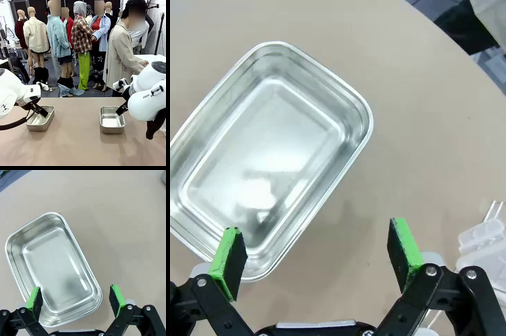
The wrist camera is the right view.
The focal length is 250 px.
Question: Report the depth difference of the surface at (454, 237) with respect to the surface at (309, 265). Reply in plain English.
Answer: Just about 0.041 metres.

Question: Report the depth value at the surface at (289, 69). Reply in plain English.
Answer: Roughly 0.248 metres.

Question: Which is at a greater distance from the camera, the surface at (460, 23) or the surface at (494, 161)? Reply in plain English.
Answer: It's the surface at (460, 23).

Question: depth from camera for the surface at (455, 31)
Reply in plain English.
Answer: Somewhere near 0.586 metres.

